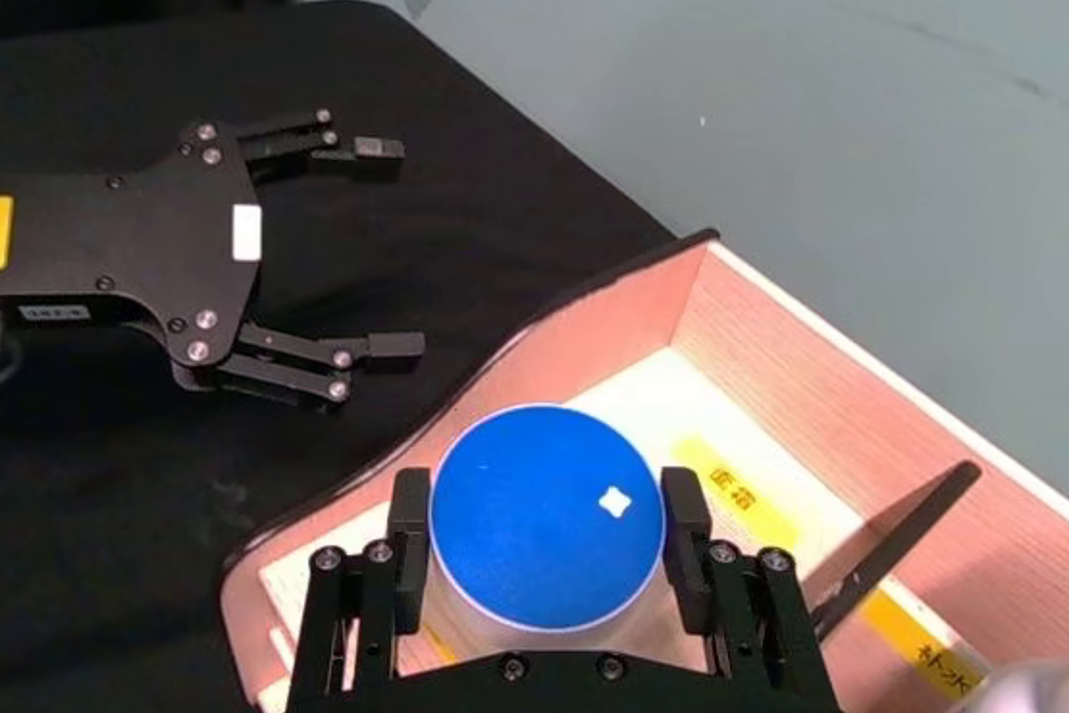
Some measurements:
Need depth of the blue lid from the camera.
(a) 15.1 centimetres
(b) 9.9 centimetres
a
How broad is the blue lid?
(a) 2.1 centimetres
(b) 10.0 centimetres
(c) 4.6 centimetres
c
